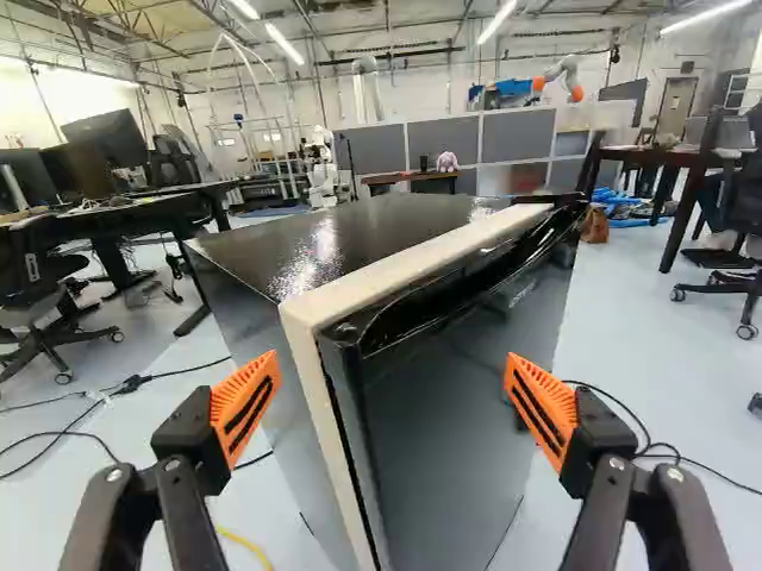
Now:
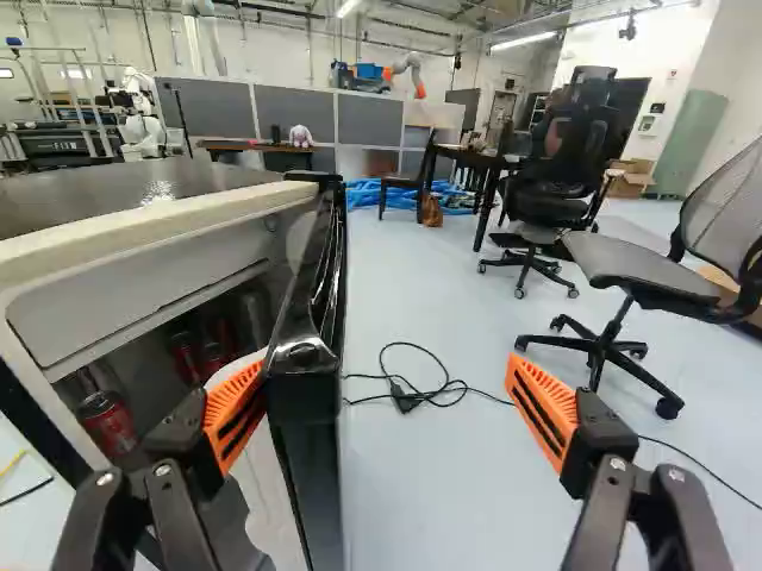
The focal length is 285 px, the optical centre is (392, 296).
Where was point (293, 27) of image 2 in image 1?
[435, 65]
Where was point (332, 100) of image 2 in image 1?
[478, 122]
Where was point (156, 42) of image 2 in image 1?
[327, 103]
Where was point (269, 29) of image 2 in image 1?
[414, 71]
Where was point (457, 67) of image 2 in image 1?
[615, 61]
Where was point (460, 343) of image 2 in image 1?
[660, 393]
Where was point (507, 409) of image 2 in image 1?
[750, 498]
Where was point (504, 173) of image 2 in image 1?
[712, 172]
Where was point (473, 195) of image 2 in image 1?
[649, 203]
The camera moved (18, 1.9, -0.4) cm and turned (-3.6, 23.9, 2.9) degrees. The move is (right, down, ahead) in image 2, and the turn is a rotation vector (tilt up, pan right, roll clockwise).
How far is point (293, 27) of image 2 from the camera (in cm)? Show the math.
In image 1: (435, 65)
Lens distortion: small
Corrected for the turn = (435, 65) rotated by (3.6, -23.9, -2.9) degrees = (299, 26)
Parallax in x = 299 - 293 = 6 px, too small to triangulate
Depth by eye ≈ 563.6 cm
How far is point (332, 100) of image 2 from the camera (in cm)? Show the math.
In image 1: (478, 122)
Lens distortion: small
Corrected for the turn = (478, 122) rotated by (3.6, -23.9, -2.9) degrees = (348, 101)
Parallax in x = 348 - 332 = 16 px
Pixels from centre = 348 - 392 = -44 px
Depth = (focal length · move right - pixels from centre · move ahead) / parallax = (285 · 18 - (-44) · (-0.4)) / 16 = (5130 - 17.6) / 16 = 5112.4 / 16 = 319.5 cm
